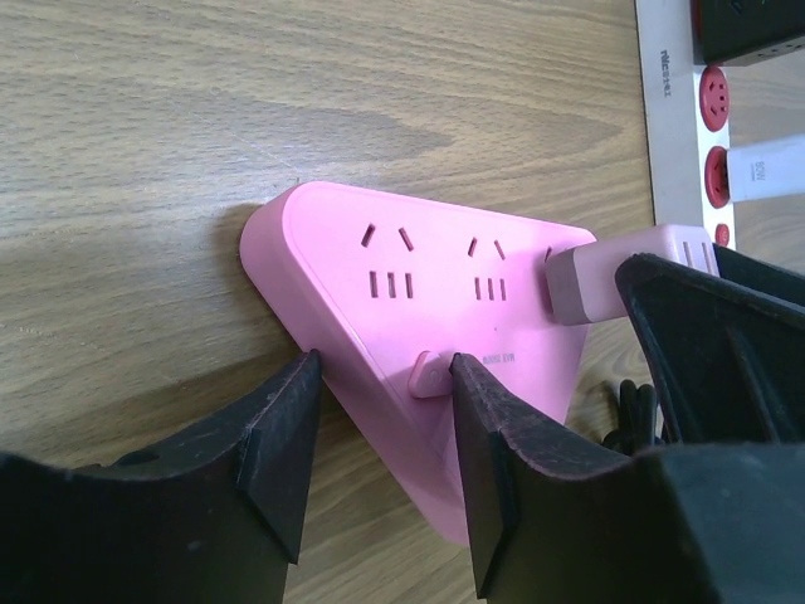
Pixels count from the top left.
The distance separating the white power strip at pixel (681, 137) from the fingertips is 24 centimetres.
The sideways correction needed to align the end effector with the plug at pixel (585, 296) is 7 centimetres right.
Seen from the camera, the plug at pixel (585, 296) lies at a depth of 17 centimetres.
